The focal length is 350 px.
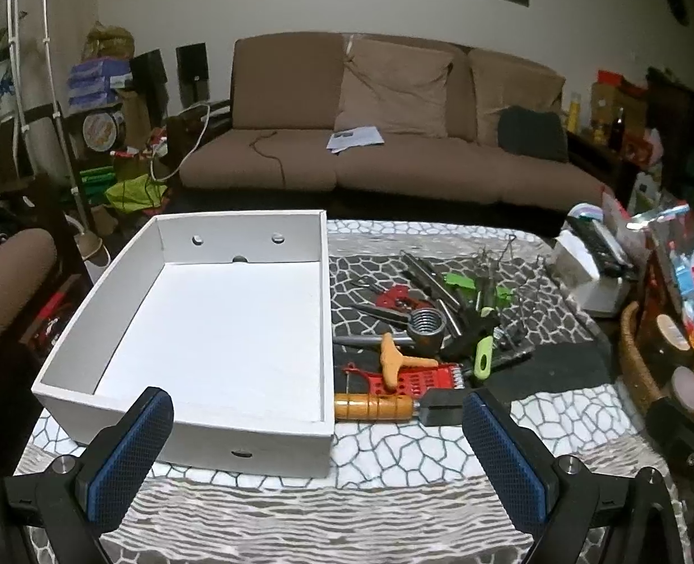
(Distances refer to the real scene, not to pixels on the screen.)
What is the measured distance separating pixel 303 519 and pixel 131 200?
4.870 ft

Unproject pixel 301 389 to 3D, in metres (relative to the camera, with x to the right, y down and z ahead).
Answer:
(-0.054, 0.131, 0.406)

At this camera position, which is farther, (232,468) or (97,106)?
(97,106)

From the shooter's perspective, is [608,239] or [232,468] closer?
[232,468]

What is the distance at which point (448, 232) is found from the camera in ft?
2.462

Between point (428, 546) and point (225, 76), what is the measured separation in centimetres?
205.3

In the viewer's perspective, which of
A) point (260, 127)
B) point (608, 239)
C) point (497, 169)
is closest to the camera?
point (608, 239)

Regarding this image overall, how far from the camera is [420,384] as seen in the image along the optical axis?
1.347 feet

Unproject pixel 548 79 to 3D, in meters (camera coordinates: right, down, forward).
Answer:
(1.078, -1.056, 1.360)

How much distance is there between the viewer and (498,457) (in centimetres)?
8.3

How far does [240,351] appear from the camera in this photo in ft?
1.466

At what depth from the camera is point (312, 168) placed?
3.861 feet

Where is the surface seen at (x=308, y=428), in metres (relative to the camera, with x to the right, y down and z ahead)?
(-0.030, 0.117, 0.260)

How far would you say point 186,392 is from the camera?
38.2 cm

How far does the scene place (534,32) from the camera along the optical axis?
143.2 cm

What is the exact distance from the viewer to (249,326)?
1.598 ft

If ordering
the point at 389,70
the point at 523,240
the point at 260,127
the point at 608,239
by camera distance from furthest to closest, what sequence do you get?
the point at 260,127 > the point at 389,70 > the point at 523,240 > the point at 608,239

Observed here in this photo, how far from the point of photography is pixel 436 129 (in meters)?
1.493

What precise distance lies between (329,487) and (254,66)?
1784 millimetres

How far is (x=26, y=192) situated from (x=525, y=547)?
4.273ft

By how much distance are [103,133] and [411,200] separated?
1.566 meters

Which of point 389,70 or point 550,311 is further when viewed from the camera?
point 389,70

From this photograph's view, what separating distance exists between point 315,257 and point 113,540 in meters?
0.531
